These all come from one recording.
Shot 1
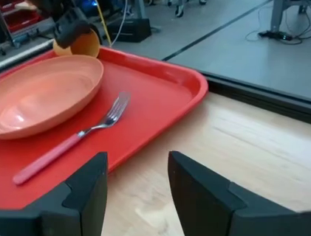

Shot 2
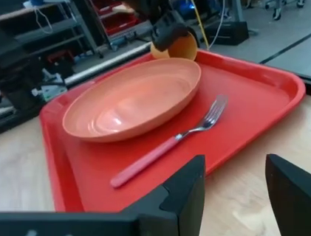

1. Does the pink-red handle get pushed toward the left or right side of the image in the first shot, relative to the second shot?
left
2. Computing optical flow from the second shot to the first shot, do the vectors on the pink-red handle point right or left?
left
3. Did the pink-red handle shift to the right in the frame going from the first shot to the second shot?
yes
